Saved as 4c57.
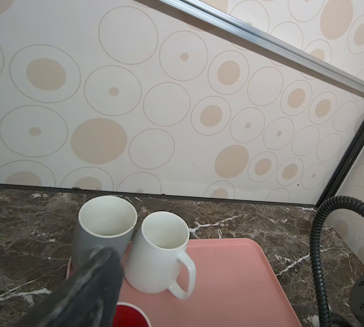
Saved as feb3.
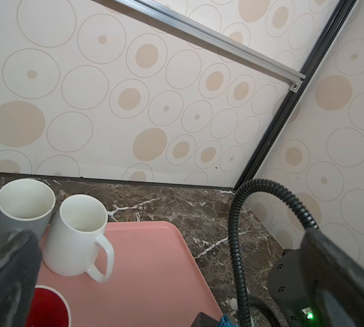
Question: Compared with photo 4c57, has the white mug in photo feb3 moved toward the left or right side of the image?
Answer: left

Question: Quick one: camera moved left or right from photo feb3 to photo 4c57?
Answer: left

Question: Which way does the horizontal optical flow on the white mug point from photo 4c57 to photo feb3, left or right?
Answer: left

